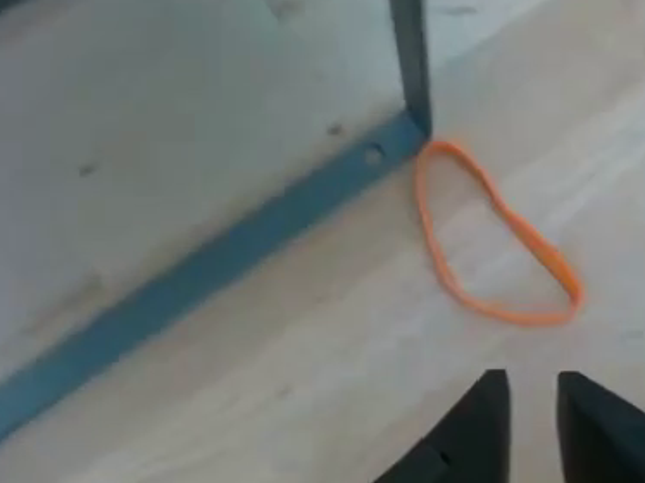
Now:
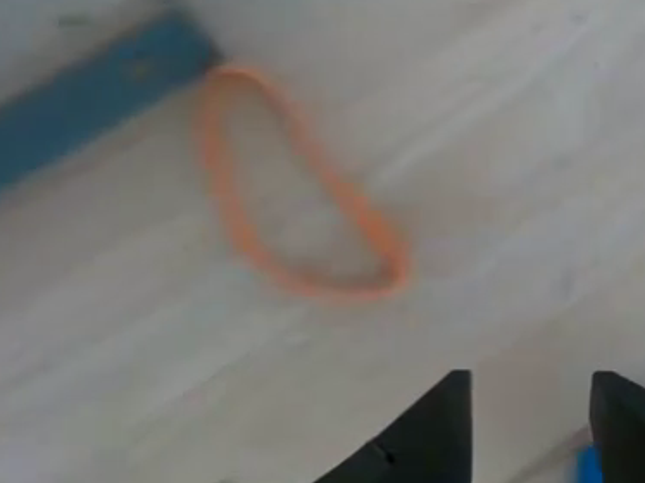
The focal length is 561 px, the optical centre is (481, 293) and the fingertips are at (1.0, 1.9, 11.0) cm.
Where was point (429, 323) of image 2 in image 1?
[609, 351]
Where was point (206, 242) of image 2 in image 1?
[419, 284]
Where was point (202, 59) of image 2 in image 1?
[419, 140]
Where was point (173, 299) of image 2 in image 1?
[390, 333]
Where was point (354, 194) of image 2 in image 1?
[536, 235]
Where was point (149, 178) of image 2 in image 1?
[376, 233]
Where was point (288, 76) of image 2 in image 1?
[481, 146]
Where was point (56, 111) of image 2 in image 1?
[317, 190]
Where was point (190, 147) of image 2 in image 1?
[407, 206]
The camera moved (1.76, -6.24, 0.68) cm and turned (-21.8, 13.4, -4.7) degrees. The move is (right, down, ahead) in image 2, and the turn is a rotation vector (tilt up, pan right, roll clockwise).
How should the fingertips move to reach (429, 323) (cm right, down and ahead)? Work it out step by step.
Same point in image 1: (609, 351)
Lens distortion: small
Without the rotation = (609, 351) rotated by (21.8, -13.4, 4.7) degrees = (480, 139)
Disparity in y = 139 - 323 = -184 px
Pixels from centre = 139 - 293 = -154 px
Depth = (focal length · move down - pixels from centre · move ahead) / disparity = (561 · (-6.24) - (-154) · 0.68) / (-184) = (-3500.64 - (-104.72)) / (-184) = -3395.92 / (-184) = 18.5 cm
Right of the camera = (x - centre x) · depth / focal length = (429 - 481) · 18.5 / 561 = -1.7 cm
Down from the camera = (y - centre y) · depth / focal length = (323 - 293) · 18.5 / 561 = 1.0 cm
From the fingertips = (right, down, depth) - fingertips = (-1.7, 1.0, 18.5) - (1.0, 1.9, 11.0) = (-2.7, -0.9, 7.5) cm
Between the fingers? no
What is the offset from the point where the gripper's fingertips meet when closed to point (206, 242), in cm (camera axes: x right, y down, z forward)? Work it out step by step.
Same point in image 1: (419, 284)
Lens distortion: small
Without the rotation = (419, 284) rotated by (21.8, -13.4, 4.7) degrees = (277, 38)
Disparity in y = 38 - 242 = -204 px
Pixels from centre = 38 - 293 = -255 px
Depth = (focal length · move down - pixels from centre · move ahead) / disparity = (561 · (-6.24) - (-255) · 0.68) / (-204) = (-3500.64 - (-173.4)) / (-204) = -3327.24 / (-204) = 16.3 cm
Right of the camera = (x - centre x) · depth / focal length = (206 - 481) · 16.3 / 561 = -8.0 cm
Down from the camera = (y - centre y) · depth / focal length = (242 - 293) · 16.3 / 561 = -1.5 cm
From the fingertips = (right, down, depth) - fingertips = (-8.0, -1.5, 16.3) - (1.0, 1.9, 11.0) = (-9.0, -3.4, 5.3) cm
Between the fingers? no
